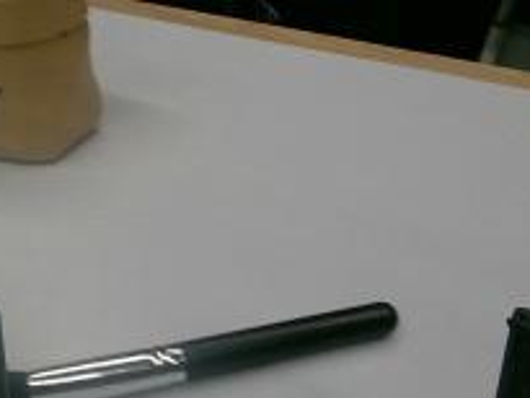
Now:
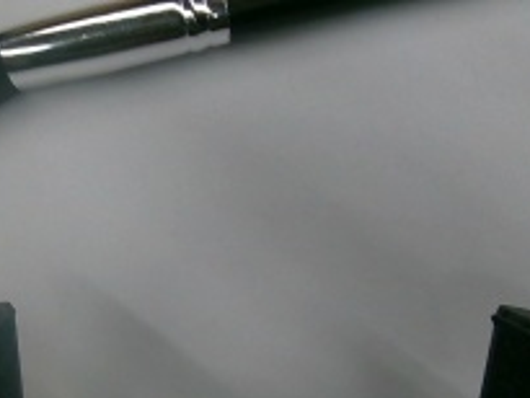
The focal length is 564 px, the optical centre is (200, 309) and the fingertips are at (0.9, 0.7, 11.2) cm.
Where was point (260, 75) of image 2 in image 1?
out of view
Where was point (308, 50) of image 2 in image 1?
[242, 386]
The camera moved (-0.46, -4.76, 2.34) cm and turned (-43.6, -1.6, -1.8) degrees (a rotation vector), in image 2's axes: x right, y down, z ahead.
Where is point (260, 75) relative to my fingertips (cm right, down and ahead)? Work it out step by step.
In image 1: out of view, so can't triangulate
Estimated depth ≈ 12.2 cm
Right of the camera = (x - centre x) * depth / focal length = (260 - 200) * 12.2 / 564 = 1.3 cm
Down from the camera = (y - centre y) * depth / focal length = (75 - 309) * 12.2 / 564 = -5.1 cm
Offset = (right, down, depth) - fingertips = (1.3, -5.1, 12.2) - (0.9, 0.7, 11.2) = (0.4, -5.8, 1.0) cm
Between the fingers? no
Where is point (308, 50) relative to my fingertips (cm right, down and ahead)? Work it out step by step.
In image 1: (242, 386)
Lens distortion: small
Without the rotation = (242, 386) rotated by (43.6, 1.6, 1.8) degrees = (275, -96)
Disparity in y = -96 - 50 = -146 px
Pixels from centre = -96 - 309 = -405 px
Depth = (focal length * move down - pixels from centre * move ahead) / disparity = (564 * (-4.76) - (-405) * 2.34) / (-146) = (-2684.64 - (-947.7)) / (-146) = -1736.94 / (-146) = 11.9 cm
Right of the camera = (x - centre x) * depth / focal length = (308 - 200) * 11.9 / 564 = 2.3 cm
Down from the camera = (y - centre y) * depth / focal length = (50 - 309) * 11.9 / 564 = -5.5 cm
Offset = (right, down, depth) - fingertips = (2.3, -5.5, 11.9) - (0.9, 0.7, 11.2) = (1.4, -6.2, 0.7) cm
Between the fingers? no
